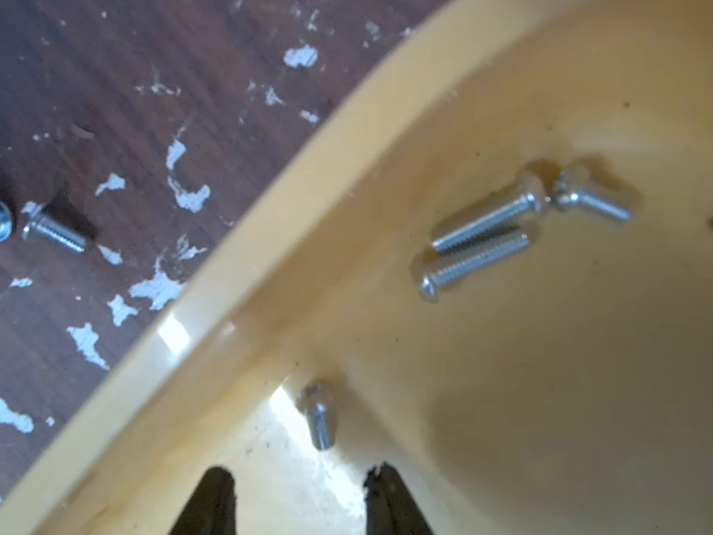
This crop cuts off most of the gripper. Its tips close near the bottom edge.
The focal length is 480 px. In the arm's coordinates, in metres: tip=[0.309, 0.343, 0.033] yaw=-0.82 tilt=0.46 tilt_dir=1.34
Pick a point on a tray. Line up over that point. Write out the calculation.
Tray: pixel (683, 403)
Spot straight below the gripper: (317, 448)
Error right in the picture ≈ 0.074 m
Error up in the picture ≈ 0.018 m
Picture right, in the arm's axes = (cos(yaw), sin(yaw)) = (cos(-0.82), sin(-0.82)) = (0.682, -0.731)
Picture up, in the arm's axes = (-sin(yaw), cos(yaw)) = (0.731, 0.682)
Move = error right · picture right + error up · picture up = 0.074 · (0.682, -0.731) + 0.018 · (0.731, 0.682) = (0.064, -0.042) m
Goal = tip + move = (0.309, 0.343) + (0.064, -0.042) = (0.373, 0.301) m
Length of the move = √(0.064² + (-0.042)²) = 0.077 m
Lined up already (within 0.02 m)? 0.077 ≥ 0.02, so no
